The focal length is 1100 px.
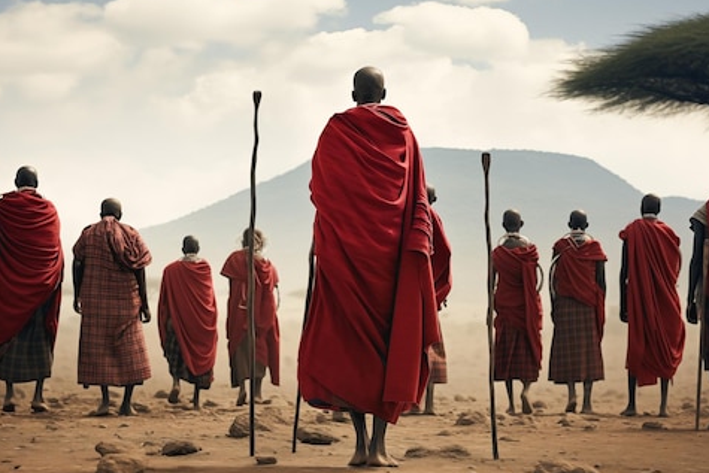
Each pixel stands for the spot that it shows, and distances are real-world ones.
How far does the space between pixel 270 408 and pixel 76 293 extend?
2287 mm

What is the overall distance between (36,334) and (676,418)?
6631 millimetres

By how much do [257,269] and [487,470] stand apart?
638 centimetres

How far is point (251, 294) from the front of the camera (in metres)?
7.28

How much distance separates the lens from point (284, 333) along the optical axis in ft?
164

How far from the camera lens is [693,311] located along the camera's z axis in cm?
997

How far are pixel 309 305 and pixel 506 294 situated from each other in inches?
232

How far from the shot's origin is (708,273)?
9867 mm

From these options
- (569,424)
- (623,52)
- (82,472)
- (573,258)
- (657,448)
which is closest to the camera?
(82,472)

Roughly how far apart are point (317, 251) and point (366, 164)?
63 cm

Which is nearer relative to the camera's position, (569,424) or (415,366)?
(415,366)

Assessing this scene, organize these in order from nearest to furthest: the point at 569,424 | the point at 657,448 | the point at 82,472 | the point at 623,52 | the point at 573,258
the point at 82,472
the point at 657,448
the point at 569,424
the point at 573,258
the point at 623,52

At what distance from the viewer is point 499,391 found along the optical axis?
21.0 meters

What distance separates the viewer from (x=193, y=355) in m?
12.8

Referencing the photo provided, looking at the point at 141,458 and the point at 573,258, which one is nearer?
the point at 141,458

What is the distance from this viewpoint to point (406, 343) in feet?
21.9

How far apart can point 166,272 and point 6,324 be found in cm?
255

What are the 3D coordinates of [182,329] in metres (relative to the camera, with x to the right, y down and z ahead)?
(-2.01, 1.08, 12.90)

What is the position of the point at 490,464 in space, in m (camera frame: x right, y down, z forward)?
(0.87, 1.47, 7.06)

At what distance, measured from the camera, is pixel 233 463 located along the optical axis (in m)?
7.01

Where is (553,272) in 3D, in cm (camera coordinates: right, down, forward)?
(225, 41, 1246)

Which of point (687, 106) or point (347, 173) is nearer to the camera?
point (347, 173)

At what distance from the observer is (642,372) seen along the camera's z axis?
11663 millimetres
